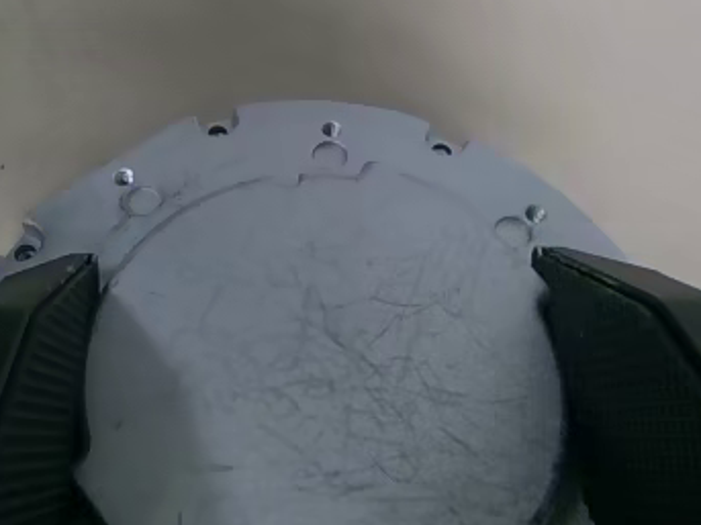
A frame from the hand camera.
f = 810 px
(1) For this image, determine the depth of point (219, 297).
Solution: 95 mm, roughly.
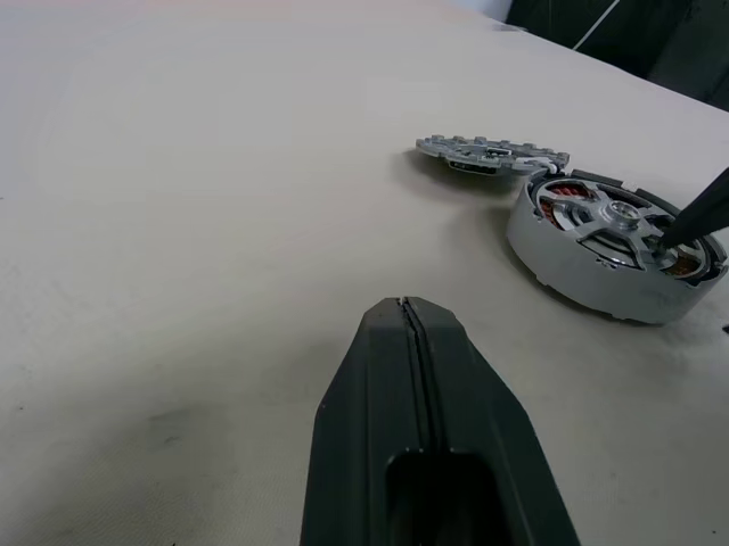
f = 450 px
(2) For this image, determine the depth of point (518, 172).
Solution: 228 mm, roughly.
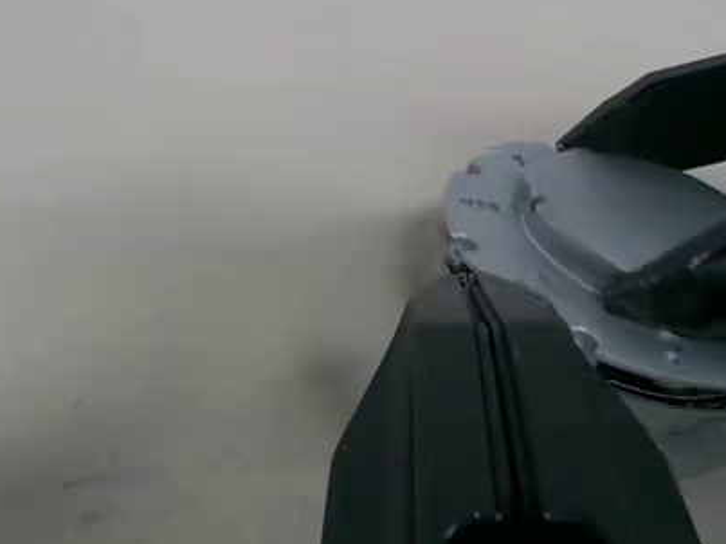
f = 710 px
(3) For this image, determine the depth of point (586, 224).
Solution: 141 mm, roughly.
